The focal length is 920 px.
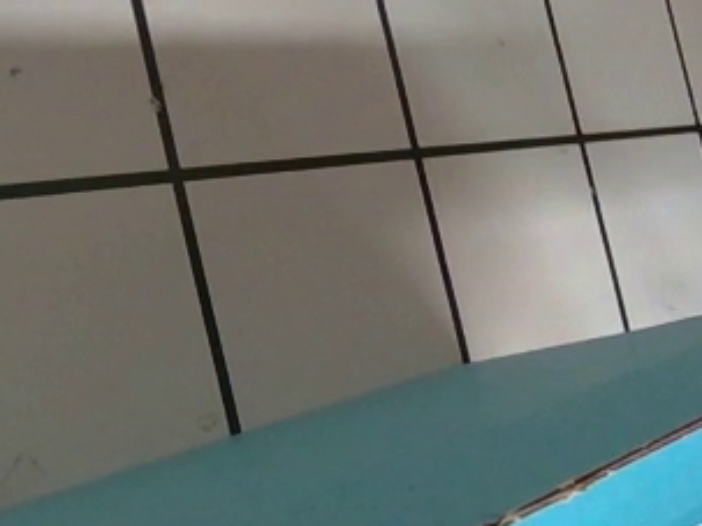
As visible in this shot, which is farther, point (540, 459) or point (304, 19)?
point (304, 19)

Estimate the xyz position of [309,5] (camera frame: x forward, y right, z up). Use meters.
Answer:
(0.308, -0.014, 0.085)

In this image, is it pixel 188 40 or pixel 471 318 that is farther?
pixel 471 318

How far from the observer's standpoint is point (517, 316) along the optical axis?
0.346 meters

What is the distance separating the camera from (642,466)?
5.36 inches

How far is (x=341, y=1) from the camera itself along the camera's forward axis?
0.319m

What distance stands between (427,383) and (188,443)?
73 mm

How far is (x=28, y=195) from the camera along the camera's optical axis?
0.230 m

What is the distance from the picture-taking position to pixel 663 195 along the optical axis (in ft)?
1.407

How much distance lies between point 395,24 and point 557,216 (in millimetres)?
102

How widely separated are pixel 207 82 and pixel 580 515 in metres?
0.186

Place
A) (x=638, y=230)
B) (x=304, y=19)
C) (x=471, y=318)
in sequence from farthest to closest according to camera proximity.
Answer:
(x=638, y=230) → (x=471, y=318) → (x=304, y=19)

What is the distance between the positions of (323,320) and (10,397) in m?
0.103

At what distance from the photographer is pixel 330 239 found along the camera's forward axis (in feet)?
0.962

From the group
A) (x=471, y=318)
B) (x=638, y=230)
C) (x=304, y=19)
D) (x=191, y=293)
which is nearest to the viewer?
(x=191, y=293)

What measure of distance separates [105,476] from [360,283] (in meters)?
0.107

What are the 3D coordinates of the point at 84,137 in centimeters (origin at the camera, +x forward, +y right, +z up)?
(24.4, -7.2, 3.4)

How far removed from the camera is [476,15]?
0.365 metres

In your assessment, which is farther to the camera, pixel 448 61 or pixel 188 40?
pixel 448 61

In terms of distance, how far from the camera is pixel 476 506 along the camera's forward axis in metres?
0.113

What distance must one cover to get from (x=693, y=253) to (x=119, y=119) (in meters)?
0.290

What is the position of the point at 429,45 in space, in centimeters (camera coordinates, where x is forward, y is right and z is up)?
(34.3, 2.8, 7.9)

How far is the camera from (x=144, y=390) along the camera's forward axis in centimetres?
24.0
